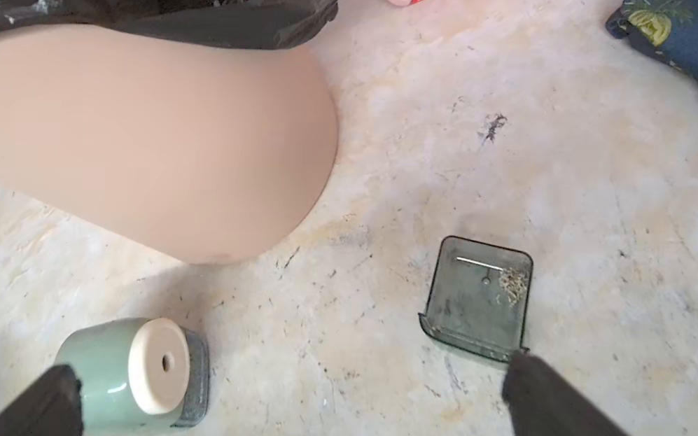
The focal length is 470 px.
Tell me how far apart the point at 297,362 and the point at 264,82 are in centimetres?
17.5

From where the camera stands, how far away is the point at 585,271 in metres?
0.303

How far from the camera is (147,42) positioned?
191mm

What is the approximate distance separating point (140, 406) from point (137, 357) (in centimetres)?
2.5

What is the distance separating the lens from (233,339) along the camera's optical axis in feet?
1.152

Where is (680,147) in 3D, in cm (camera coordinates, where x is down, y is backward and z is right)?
(-4.4, -31.0, 19.8)

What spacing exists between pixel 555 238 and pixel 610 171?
5.3cm

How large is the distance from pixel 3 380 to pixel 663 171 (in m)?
0.520

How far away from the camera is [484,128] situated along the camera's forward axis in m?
0.351

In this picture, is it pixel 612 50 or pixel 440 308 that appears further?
pixel 612 50

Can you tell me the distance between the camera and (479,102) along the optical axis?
0.359 meters

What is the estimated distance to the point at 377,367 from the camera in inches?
12.52

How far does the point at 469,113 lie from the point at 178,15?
24.2 cm

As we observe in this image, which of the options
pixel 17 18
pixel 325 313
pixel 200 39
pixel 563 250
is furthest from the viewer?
pixel 325 313

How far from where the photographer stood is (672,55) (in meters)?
0.308

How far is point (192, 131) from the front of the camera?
0.793 feet

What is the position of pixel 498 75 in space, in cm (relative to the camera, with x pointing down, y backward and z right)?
(-10.3, -36.2, 11.1)

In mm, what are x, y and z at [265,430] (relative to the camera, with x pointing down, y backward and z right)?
(124, -324, -56)

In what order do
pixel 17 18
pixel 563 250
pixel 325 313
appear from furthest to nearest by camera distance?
pixel 325 313 > pixel 563 250 > pixel 17 18

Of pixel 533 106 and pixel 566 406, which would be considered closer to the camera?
pixel 566 406

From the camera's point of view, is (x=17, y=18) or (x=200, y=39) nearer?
(x=17, y=18)

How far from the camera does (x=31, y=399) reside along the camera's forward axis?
0.281 feet

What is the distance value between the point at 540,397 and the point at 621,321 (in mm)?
235
